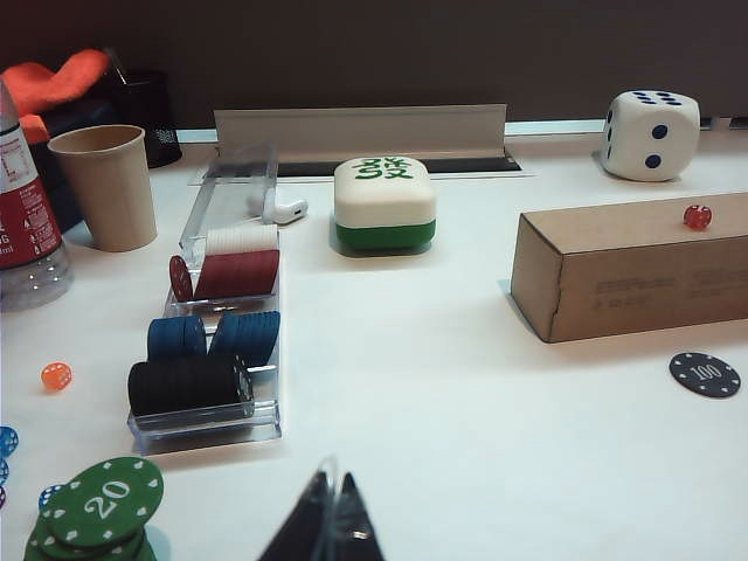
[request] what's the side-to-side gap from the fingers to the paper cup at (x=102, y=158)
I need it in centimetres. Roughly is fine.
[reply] Left 21 centimetres
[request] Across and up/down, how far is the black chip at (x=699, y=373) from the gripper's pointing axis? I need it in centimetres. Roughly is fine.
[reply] Right 20 centimetres / down 13 centimetres
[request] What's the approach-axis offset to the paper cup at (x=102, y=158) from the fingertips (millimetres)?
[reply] 346 millimetres
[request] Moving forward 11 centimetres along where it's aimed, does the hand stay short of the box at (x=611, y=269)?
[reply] Yes
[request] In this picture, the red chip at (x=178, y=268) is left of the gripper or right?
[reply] Left
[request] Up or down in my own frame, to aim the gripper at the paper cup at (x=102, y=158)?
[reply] Down
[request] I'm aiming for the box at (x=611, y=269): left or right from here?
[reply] Right
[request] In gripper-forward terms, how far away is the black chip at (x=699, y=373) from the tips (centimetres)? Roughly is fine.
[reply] 20 centimetres
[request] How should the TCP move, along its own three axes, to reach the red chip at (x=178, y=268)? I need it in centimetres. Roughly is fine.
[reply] Left 14 centimetres / down 9 centimetres / forward 27 centimetres
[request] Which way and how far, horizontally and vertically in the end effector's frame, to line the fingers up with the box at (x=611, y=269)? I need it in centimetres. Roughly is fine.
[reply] Right 15 centimetres / down 7 centimetres
